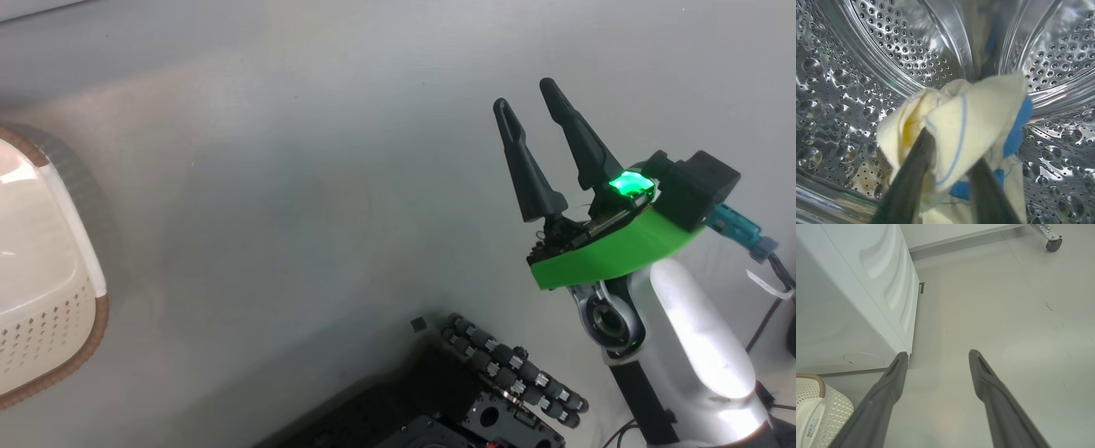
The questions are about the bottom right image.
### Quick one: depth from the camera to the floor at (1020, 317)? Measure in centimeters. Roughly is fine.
50 centimeters

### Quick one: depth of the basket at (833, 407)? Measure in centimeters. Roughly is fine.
34 centimeters

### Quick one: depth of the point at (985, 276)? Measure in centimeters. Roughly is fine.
65 centimeters

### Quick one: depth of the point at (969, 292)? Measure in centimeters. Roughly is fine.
61 centimeters

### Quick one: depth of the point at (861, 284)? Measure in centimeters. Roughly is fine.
28 centimeters

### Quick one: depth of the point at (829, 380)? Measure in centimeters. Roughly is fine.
51 centimeters

